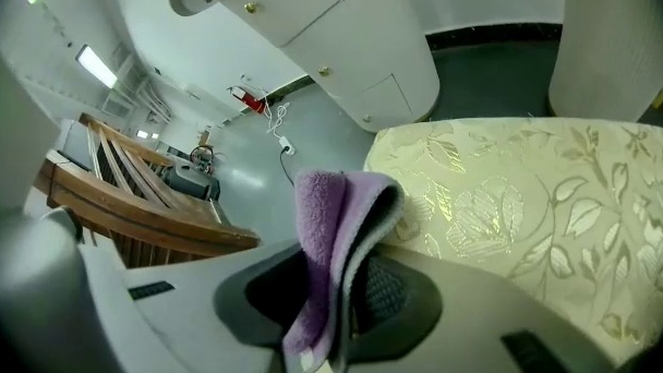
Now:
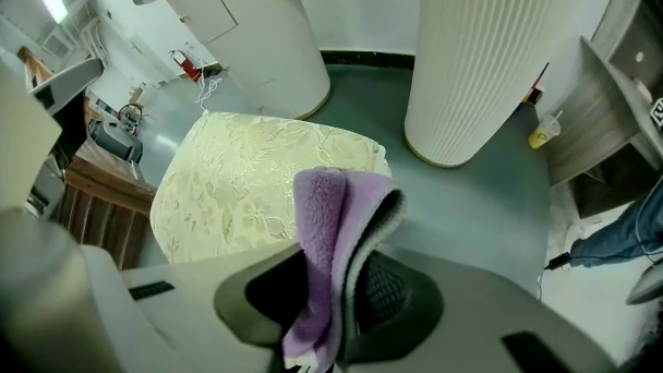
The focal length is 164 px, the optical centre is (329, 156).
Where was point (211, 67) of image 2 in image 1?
[273, 94]
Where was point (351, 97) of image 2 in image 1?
[468, 86]
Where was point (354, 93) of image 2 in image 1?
[469, 80]
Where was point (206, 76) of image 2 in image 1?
[271, 105]
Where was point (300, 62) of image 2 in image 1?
[416, 49]
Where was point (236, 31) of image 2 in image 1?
[334, 13]
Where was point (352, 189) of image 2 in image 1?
on the gripper
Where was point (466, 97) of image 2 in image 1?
out of view
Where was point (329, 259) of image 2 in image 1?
on the gripper
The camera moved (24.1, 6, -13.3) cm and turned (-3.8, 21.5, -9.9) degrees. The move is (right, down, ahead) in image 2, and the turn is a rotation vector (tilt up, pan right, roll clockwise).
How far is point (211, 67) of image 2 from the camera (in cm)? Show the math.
In image 1: (273, 94)
Lens distortion: too large to triangulate
Estimated depth ~ 141.3 cm
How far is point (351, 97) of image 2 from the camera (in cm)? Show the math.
In image 1: (468, 86)
Lens distortion: too large to triangulate
Estimated depth ~ 75.6 cm
